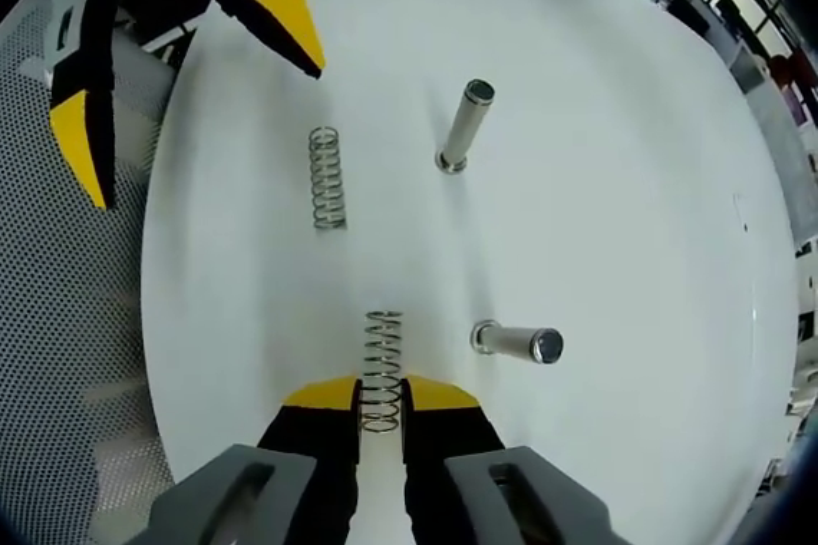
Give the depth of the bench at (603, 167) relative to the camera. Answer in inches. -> About 6.1 in.
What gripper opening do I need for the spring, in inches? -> About 0.7 in.
